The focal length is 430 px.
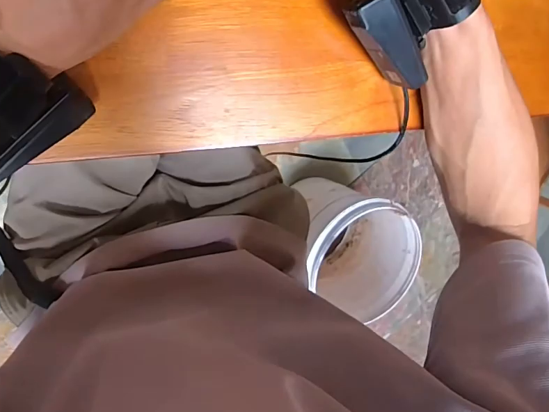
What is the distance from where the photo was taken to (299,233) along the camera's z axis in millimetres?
472

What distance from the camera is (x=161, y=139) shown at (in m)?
0.244

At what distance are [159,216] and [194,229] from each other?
5.5cm

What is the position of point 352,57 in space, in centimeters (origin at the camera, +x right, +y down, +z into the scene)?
(5.8, -9.7, 27.9)

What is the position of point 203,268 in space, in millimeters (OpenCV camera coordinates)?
(-61, 56, 373)

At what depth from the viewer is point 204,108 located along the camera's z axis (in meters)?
0.248

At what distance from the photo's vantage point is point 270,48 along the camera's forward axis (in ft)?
0.829

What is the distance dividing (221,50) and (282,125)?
6.1cm

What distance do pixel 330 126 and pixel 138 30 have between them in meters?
0.138

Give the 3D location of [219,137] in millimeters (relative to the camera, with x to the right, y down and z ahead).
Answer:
(-33, -41, 257)

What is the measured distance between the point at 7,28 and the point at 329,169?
1.072 metres

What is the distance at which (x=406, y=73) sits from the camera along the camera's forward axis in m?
0.259

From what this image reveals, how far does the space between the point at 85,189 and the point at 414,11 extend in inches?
11.99

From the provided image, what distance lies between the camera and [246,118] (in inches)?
10.22

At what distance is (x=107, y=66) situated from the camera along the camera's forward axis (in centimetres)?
22.1

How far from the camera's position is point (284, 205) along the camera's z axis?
0.475 meters

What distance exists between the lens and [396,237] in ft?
3.221
